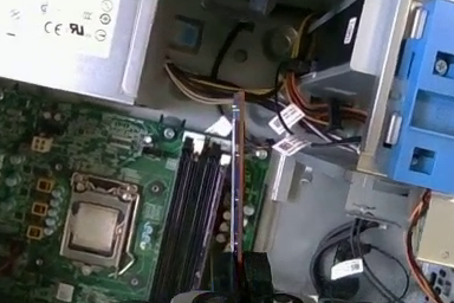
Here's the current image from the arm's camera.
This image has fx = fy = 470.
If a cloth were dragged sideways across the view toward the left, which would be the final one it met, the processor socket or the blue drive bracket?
The processor socket
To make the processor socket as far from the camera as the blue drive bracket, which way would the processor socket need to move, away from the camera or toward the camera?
Toward the camera
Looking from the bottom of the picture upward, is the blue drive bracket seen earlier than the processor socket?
No
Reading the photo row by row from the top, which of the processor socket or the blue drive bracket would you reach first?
The blue drive bracket
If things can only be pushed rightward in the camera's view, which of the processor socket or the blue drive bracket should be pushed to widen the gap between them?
The blue drive bracket
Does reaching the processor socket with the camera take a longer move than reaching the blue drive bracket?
Yes
